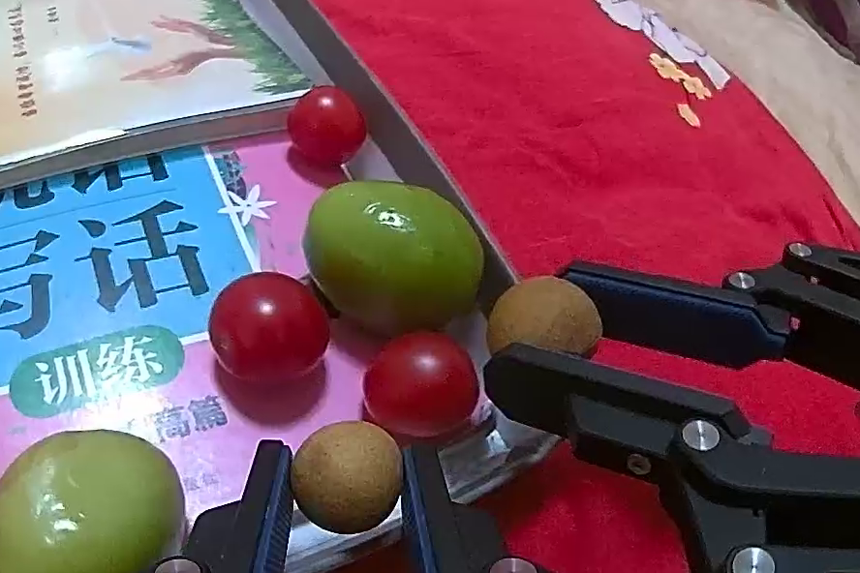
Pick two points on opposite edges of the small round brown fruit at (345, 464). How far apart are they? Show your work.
True size ≈ 2.2 cm
Edges: (343, 421), (349, 534)
Size in pixels = √((349 − 343)² + (534 − 421)²) = 113 px
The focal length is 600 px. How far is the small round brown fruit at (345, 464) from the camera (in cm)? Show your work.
Distance = focal length × true size / size in pixels = 600 × 2.2 / 113 = 11.7 cm
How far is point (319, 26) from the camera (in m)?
0.233
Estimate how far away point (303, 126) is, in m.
0.205
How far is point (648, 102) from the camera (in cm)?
29.8
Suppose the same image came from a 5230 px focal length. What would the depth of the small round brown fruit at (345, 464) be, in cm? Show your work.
Distance = focal length × true size / size in pixels = 5230 × 2.2 / 113 = 101.8 cm
